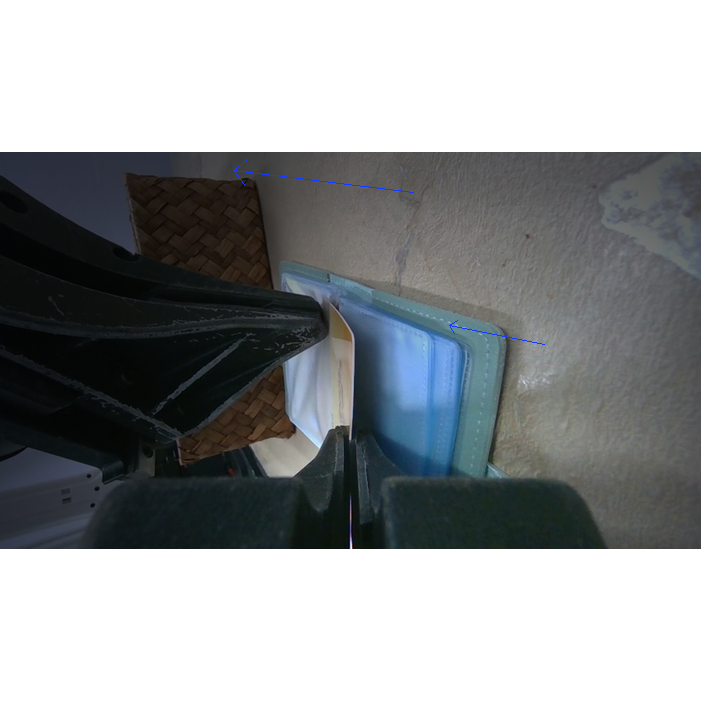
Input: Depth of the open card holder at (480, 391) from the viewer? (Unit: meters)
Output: 0.100 meters
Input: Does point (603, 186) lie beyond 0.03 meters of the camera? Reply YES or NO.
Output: YES
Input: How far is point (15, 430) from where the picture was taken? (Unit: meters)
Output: 0.113 meters
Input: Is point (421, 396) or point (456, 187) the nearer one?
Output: point (456, 187)
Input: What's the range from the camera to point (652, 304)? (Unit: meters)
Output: 0.066 meters
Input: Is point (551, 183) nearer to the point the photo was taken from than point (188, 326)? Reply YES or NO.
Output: YES
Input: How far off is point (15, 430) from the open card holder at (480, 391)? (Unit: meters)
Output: 0.144 meters
